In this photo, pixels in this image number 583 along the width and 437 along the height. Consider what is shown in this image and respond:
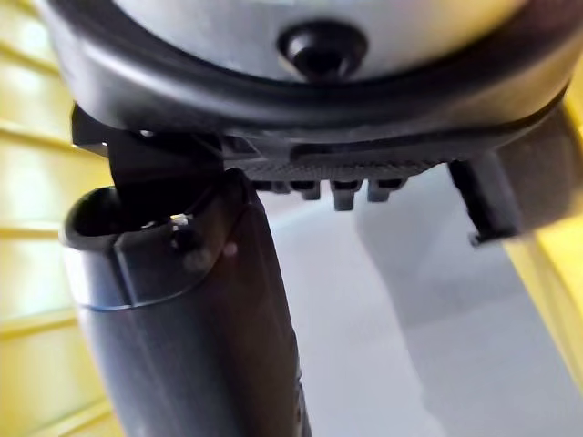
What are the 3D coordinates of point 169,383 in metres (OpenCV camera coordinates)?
(-0.026, 0.033, 0.057)

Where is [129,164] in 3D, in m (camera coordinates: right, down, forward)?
(-0.038, -0.013, 0.063)

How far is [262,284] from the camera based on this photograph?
0.233 ft

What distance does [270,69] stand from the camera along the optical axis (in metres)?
0.044

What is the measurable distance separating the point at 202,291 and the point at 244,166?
0.130 ft

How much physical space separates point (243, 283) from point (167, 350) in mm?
20

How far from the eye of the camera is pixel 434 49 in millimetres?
44

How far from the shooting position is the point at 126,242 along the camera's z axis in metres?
0.048

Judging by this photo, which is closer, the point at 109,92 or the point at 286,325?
the point at 109,92

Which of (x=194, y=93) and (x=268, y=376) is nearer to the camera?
(x=194, y=93)

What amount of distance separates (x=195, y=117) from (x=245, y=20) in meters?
0.018

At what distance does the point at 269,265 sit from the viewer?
2.99 inches

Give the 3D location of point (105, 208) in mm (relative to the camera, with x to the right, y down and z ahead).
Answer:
(-44, -3, 63)

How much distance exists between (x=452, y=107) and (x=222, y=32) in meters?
0.041

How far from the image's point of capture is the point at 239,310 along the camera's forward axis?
62 mm

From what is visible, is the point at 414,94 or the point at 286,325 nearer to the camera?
the point at 414,94

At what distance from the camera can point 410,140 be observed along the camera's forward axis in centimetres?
6.1

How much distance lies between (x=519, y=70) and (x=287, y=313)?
7.8 centimetres

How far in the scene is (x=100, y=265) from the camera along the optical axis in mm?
49

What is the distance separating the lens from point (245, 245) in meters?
0.066

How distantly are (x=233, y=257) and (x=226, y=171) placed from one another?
2.3 cm
